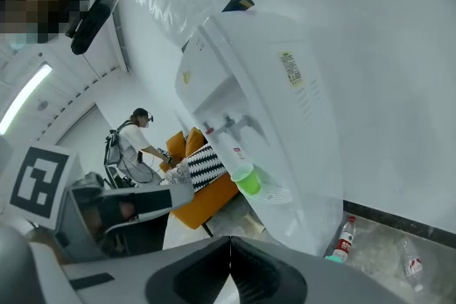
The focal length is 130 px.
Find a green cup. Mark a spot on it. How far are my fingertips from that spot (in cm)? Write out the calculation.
Where the fingertips would meet: at (224, 234), depth ≈ 10.7 cm
Green cup: at (246, 178), depth ≈ 34.4 cm
Forward = object depth - fingertip depth = 34.4 - 10.7 = 23.7 cm
Right of the fingertips ≈ 4.3 cm
Down from the fingertips ≈ -3.8 cm
Straight-line distance = sqrt(forward^2 + right^2 + down^2) = sqrt(23.7^2 + 4.3^2 + (-3.8)^2) = 24.4 cm
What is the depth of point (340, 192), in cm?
46.5
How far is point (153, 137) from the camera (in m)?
2.54
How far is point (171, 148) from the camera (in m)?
2.09
